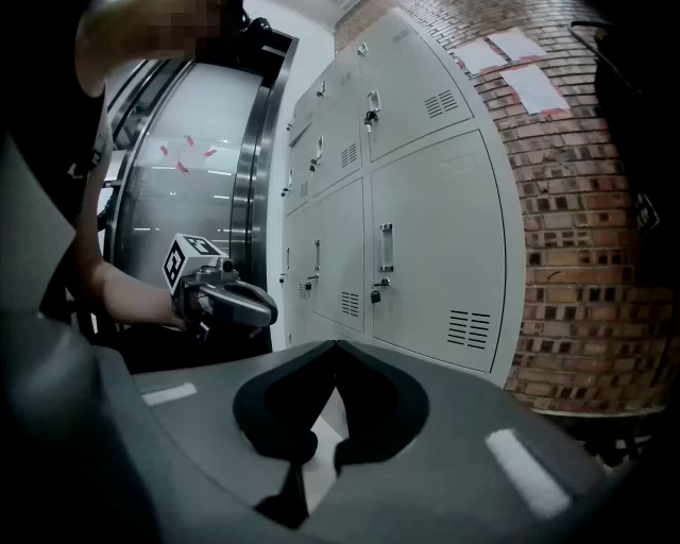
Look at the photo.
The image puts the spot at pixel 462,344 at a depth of 9.1 inches.
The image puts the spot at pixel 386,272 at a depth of 14.2 inches.
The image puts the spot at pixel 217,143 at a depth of 29.9 inches.
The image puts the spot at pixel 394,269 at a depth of 13.5 inches.
